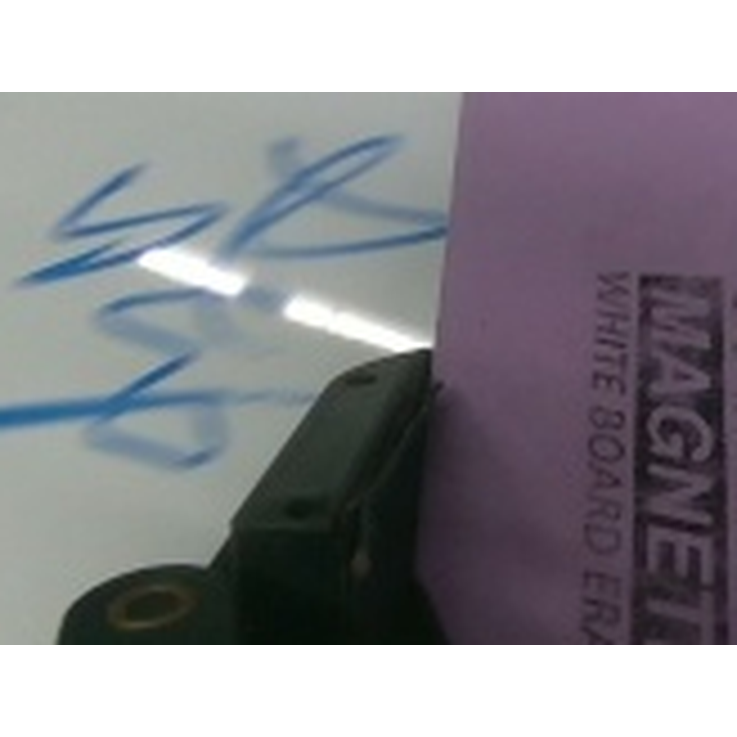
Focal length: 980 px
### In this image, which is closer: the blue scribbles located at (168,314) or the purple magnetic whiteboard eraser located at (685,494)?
The purple magnetic whiteboard eraser.

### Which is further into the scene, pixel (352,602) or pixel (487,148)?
Pixel (487,148).

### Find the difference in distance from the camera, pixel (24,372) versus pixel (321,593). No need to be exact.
7 centimeters.

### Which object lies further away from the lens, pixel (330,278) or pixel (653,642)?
Pixel (330,278).

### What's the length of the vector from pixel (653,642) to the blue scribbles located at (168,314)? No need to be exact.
9 centimeters.

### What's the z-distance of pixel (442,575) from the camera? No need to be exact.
8 centimeters.

